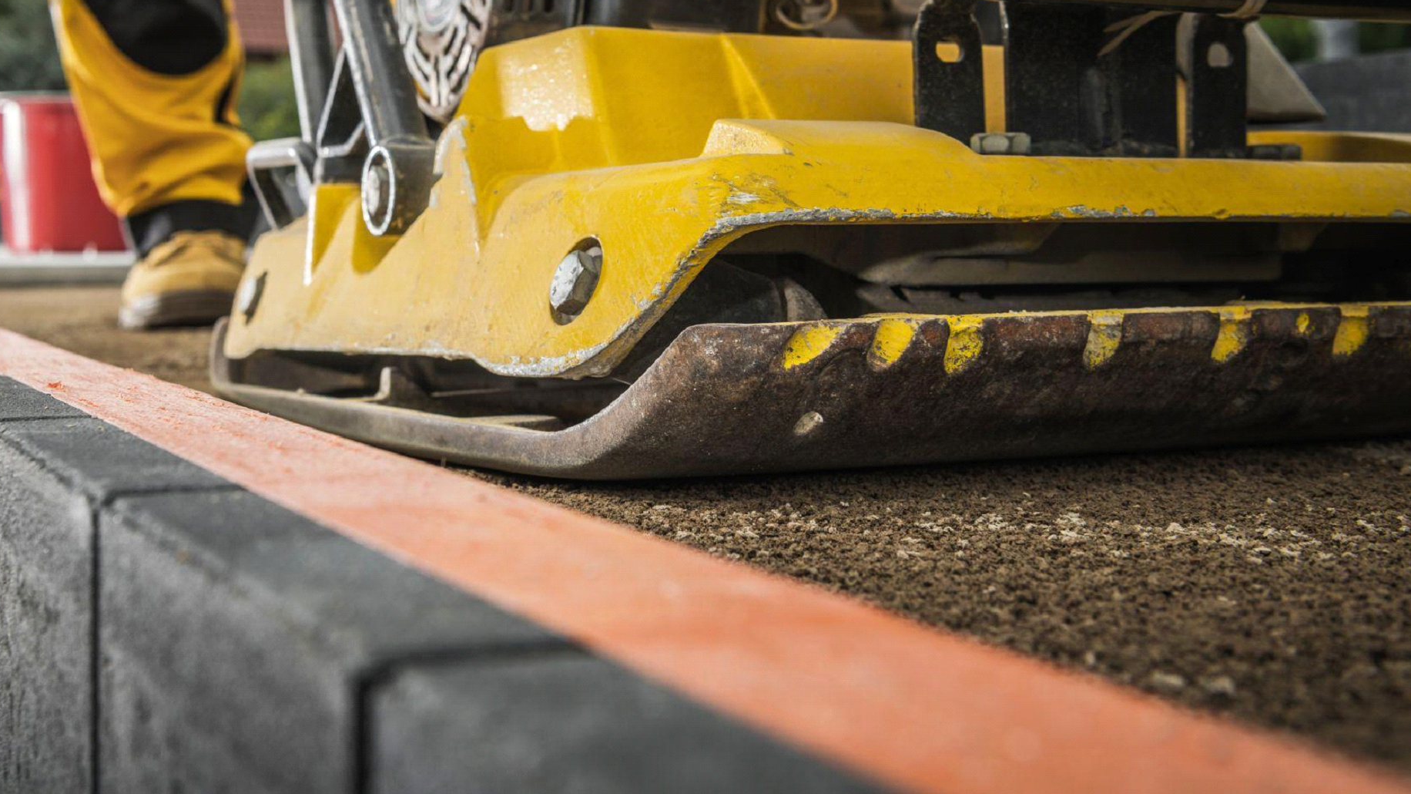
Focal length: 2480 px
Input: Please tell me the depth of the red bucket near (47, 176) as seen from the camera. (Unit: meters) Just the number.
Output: 4.76
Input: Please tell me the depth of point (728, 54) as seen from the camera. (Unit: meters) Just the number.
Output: 1.93
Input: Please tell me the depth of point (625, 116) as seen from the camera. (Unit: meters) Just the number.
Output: 1.90
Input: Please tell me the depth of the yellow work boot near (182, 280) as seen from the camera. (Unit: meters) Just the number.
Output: 2.82
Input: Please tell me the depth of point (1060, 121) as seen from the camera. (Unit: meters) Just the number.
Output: 1.88
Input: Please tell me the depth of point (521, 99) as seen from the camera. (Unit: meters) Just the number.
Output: 1.95
